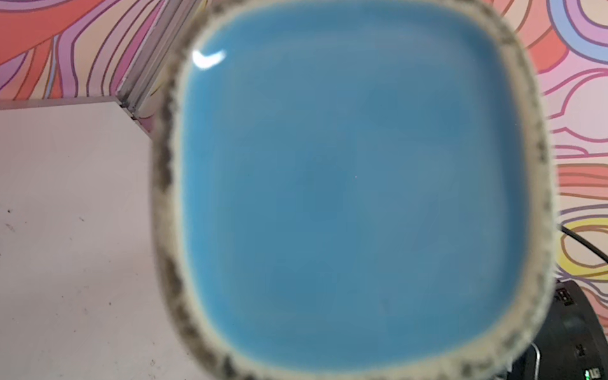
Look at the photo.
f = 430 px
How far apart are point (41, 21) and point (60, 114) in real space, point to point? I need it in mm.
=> 124 millimetres
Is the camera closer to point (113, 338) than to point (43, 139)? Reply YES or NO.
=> YES
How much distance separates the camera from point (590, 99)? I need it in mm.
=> 522 millimetres
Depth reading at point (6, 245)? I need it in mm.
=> 463 millimetres
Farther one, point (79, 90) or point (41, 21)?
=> point (79, 90)
